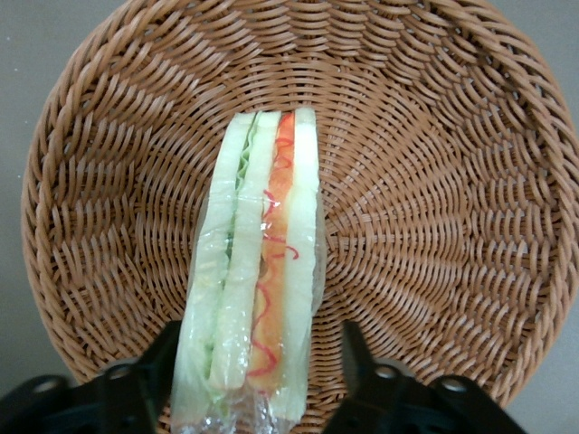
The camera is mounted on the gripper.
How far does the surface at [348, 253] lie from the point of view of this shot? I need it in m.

0.226 m

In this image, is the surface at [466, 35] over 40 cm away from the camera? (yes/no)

no

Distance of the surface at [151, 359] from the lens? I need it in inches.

4.8 in

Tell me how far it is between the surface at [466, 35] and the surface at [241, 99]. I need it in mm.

122 mm

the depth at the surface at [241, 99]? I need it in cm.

20.8 cm

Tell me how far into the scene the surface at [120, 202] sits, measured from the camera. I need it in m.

0.216 m

